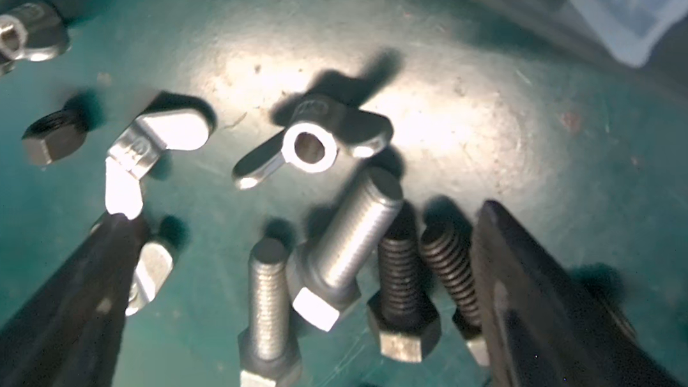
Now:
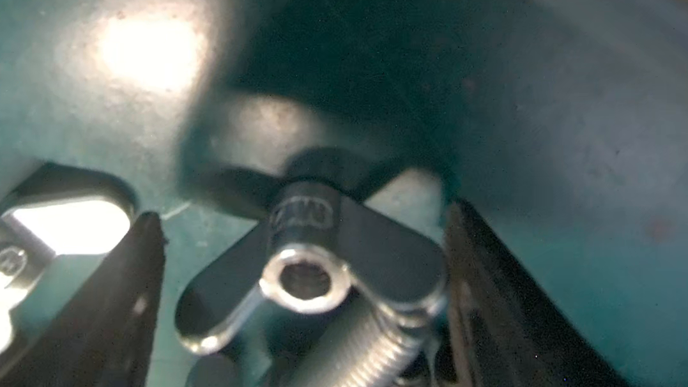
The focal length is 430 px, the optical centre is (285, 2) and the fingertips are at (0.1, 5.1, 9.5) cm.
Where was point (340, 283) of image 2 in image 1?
[330, 148]
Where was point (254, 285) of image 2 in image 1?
[278, 152]
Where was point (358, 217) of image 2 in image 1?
[345, 112]
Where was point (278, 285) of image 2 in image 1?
[293, 152]
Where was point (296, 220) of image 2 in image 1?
[303, 111]
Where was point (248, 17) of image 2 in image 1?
out of view
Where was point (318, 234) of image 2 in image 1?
[316, 117]
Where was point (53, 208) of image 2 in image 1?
[164, 117]
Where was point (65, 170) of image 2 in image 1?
[172, 96]
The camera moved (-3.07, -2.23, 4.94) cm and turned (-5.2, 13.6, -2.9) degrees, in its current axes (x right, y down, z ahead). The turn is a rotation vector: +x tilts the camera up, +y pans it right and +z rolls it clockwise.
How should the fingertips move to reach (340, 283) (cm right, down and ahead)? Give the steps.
Same point in image 1: (330, 148)
Lens distortion: small
With the camera's turn undone = (330, 148) rotated by (5.2, -13.6, 2.9) degrees = (221, 106)
Parallax in y = 106 - 283 = -177 px
Pixels from centre = 106 - 2 = 104 px
Depth = (focal length * move down - pixels from centre * move ahead) / parallax = (430 * (-2.23) - 104 * 4.94) / (-177) = (-958.9 - 513.76) / (-177) = -1472.66 / (-177) = 8.3 cm
Right of the camera ≈ 1.1 cm
Down from the camera ≈ 5.1 cm
From the fingertips = (right, down, depth) - fingertips = (1.1, 5.1, 8.3) - (0.1, 5.1, 9.5) = (1.0, 0.0, -1.2) cm
Between the fingers? yes
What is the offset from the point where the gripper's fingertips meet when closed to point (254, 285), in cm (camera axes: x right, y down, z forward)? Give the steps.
Same point in image 1: (278, 152)
Lens distortion: small
With the camera's turn undone = (278, 152) rotated by (5.2, -13.6, 2.9) degrees = (168, 110)
Parallax in y = 110 - 285 = -175 px
Pixels from centre = 110 - 2 = 108 px
Depth = (focal length * move down - pixels from centre * move ahead) / parallax = (430 * (-2.23) - 108 * 4.94) / (-175) = (-958.9 - 533.52) / (-175) = -1492.42 / (-175) = 8.5 cm
Right of the camera ≈ -0.6 cm
Down from the camera ≈ 5.2 cm
From the fingertips = (right, down, depth) - fingertips = (-0.6, 5.2, 8.5) - (0.1, 5.1, 9.5) = (-0.7, 0.1, -1.0) cm
Between the fingers? yes
